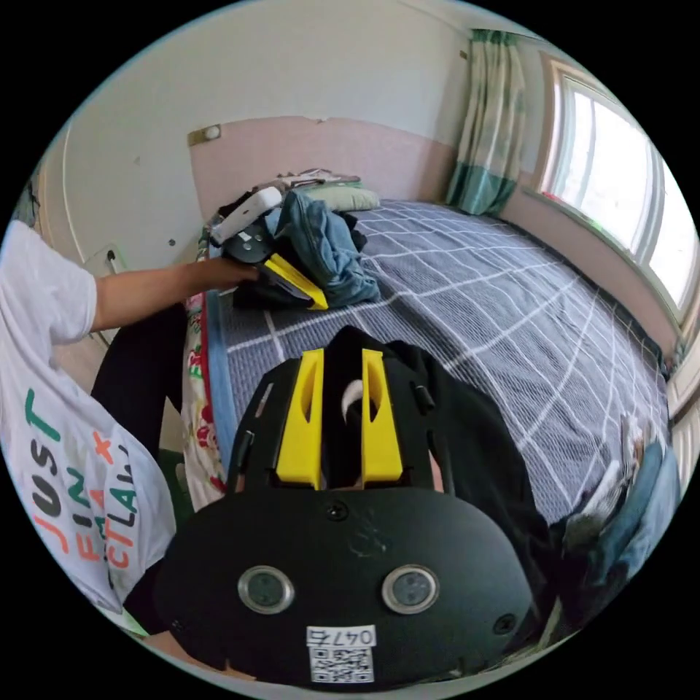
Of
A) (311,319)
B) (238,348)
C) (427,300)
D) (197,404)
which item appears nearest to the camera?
(197,404)

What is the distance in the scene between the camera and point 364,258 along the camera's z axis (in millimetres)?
561

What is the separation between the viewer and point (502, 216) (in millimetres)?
1255

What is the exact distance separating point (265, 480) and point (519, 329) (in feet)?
2.00

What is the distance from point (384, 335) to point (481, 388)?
203mm

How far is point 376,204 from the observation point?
0.94 m

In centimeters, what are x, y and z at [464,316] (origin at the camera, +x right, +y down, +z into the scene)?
(26.9, -8.7, 44.2)

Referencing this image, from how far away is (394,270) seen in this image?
1.756 feet

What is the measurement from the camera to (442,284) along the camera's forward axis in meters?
0.52

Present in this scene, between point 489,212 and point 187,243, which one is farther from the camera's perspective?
point 489,212

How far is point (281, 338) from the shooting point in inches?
13.94

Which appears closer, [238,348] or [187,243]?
[238,348]

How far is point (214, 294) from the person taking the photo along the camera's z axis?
42.0 centimetres

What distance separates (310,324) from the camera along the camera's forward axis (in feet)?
1.25

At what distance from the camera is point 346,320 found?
1.303ft

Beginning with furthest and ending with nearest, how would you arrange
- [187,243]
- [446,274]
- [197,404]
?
[187,243]
[446,274]
[197,404]

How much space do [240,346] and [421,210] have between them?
1.39 metres

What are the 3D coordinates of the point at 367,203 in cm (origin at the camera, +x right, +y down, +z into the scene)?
(8.5, -79.0, 91.9)

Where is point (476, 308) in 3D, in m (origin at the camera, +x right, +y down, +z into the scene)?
(0.321, -0.114, 0.463)

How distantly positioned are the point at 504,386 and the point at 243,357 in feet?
1.58

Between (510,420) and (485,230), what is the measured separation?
52.74 inches

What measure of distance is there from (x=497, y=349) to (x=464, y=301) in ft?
0.52
